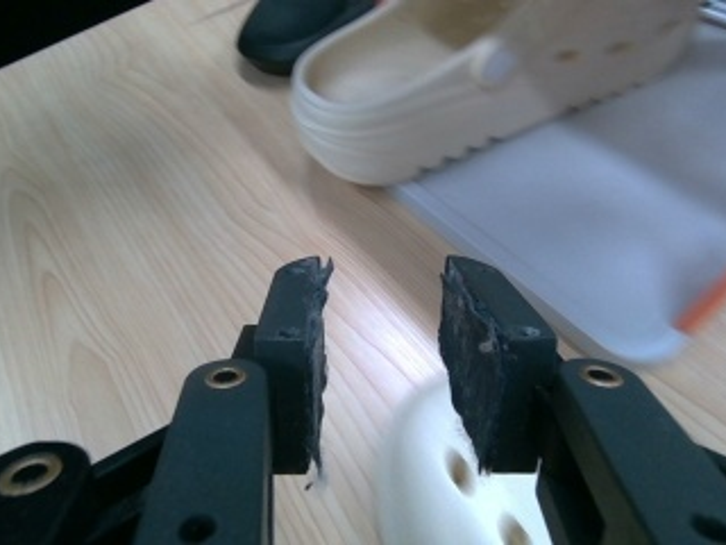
**Depth estimate for pixel (110, 430), please.
a. 332 millimetres
b. 157 millimetres
c. 108 millimetres
d. 228 millimetres**
d

**How far from the camera would you say pixel (162, 239) is?
a. 291 millimetres
b. 567 millimetres
c. 150 millimetres**
a

**depth of pixel (259, 105)
a. 517 millimetres
b. 353 millimetres**
b

